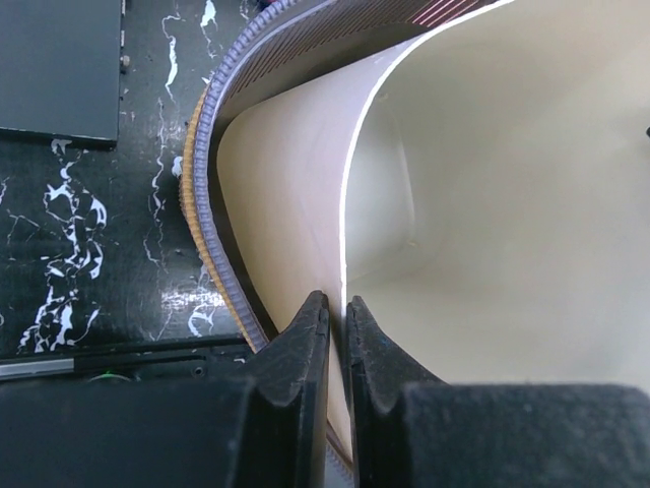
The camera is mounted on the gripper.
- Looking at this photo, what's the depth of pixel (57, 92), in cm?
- I'd estimate 38.2 cm.
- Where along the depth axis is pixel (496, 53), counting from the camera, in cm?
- Looks like 23.8 cm.
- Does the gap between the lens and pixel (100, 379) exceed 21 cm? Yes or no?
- yes
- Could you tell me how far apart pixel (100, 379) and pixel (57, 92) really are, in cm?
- roughly 27.1 cm
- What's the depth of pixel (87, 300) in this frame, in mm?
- The depth is 445 mm.
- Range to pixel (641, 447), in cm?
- I'd say 3.0 cm.
